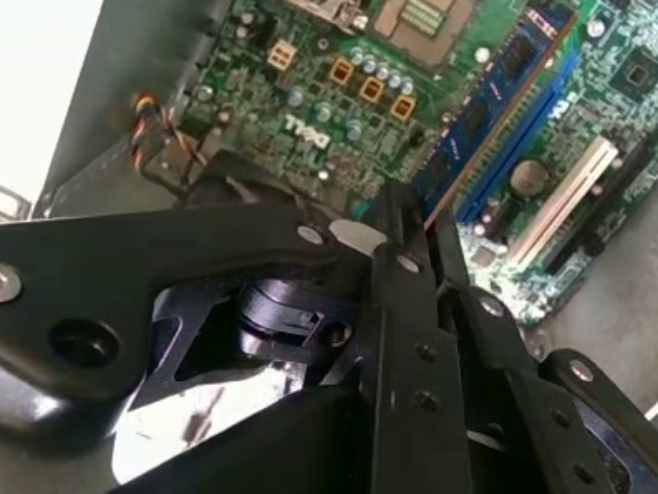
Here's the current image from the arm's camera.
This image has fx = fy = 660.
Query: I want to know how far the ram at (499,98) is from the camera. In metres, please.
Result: 0.144 metres
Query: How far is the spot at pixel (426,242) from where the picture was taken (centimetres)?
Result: 13.9 centimetres
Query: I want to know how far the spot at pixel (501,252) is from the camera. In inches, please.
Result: 14.9 inches
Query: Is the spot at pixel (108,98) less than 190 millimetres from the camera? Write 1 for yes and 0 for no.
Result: 0
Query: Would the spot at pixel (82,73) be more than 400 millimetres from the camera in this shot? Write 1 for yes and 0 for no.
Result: 0
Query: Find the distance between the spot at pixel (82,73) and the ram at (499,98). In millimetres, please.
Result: 140 millimetres
